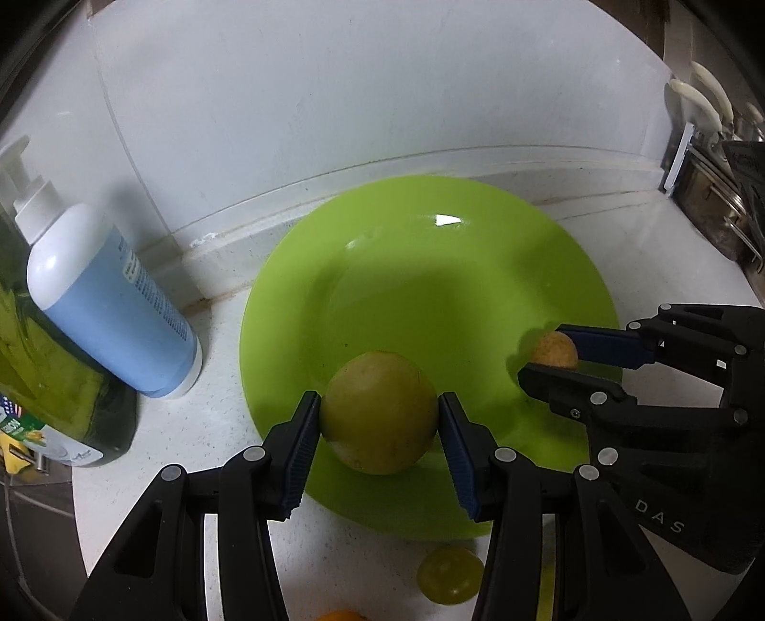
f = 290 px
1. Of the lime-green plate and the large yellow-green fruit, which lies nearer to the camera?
the large yellow-green fruit
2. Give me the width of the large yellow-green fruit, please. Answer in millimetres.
about 43 mm
